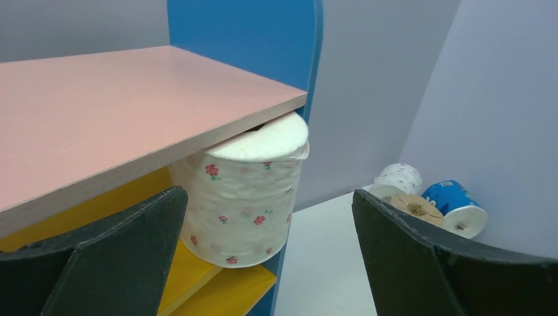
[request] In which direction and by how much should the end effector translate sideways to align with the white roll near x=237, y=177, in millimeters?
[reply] From here, 22 millimeters left.
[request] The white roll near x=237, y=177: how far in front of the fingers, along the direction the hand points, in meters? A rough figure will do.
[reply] 0.03 meters ahead.
